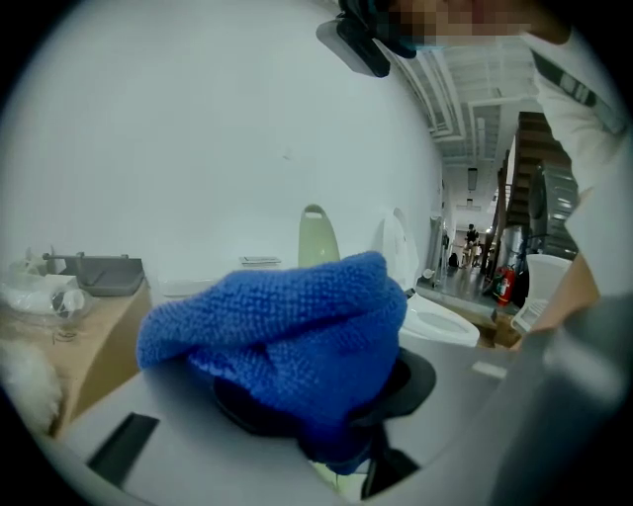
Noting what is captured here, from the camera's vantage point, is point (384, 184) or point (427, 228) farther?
point (427, 228)

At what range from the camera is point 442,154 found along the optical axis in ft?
7.146

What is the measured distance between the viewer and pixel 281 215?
485 millimetres

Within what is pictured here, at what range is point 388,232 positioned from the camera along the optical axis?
0.793 m

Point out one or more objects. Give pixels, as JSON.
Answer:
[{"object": "cloth", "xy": [281, 331]}]

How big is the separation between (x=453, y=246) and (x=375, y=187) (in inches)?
187.57

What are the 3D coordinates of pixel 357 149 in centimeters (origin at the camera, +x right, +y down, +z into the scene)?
(20.2, -52.6, 66.3)

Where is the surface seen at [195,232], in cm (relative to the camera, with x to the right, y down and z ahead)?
(-33.3, -5.2, 33.6)

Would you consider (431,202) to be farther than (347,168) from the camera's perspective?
Yes

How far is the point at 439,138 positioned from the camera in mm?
1630

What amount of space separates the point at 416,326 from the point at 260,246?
31.71 inches

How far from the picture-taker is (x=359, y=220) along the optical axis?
74.4cm

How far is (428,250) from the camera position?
6.257 ft

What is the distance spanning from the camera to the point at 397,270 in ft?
2.947

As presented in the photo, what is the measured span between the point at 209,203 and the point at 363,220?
0.685 meters

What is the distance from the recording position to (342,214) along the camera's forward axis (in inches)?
25.97

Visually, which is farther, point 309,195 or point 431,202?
point 431,202

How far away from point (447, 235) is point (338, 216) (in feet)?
6.829
